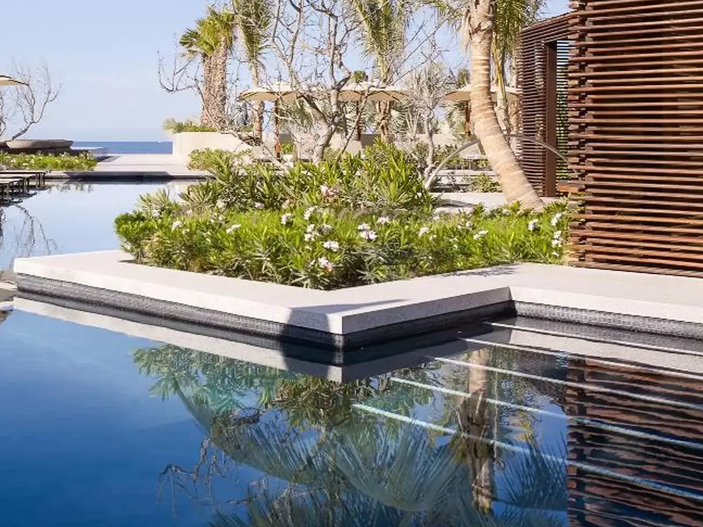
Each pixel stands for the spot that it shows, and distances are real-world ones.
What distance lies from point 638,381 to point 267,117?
23911 mm

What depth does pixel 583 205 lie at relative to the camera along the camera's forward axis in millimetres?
9003

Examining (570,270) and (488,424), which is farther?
(570,270)

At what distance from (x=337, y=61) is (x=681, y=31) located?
4.89 m

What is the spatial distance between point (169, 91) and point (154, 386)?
9.92 m

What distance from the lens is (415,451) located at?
4815mm

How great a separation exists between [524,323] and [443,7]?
398 inches

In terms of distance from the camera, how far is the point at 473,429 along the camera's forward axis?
16.7 ft

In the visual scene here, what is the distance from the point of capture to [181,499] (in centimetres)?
435

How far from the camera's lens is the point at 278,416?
5.50 m

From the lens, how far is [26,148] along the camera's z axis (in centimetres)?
2875

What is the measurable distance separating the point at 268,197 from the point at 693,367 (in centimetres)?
579

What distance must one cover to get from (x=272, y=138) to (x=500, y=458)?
59.7 ft

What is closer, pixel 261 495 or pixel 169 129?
pixel 261 495

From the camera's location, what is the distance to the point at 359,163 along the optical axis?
36.5 feet

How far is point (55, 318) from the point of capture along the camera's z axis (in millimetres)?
8303

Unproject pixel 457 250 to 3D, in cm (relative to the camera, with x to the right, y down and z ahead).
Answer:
(89, -11, 887)

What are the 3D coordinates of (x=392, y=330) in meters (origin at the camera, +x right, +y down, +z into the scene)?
(0.28, 0.43, 7.06)

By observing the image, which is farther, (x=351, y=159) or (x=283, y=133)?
(x=283, y=133)

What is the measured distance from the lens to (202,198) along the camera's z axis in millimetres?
11096

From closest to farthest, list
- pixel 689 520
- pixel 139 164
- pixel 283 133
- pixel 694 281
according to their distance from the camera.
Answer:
pixel 689 520 < pixel 694 281 < pixel 283 133 < pixel 139 164

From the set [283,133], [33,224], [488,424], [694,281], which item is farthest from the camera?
[283,133]

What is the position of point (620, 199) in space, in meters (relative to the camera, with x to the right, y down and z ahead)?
(2.25, -0.53, 8.76)
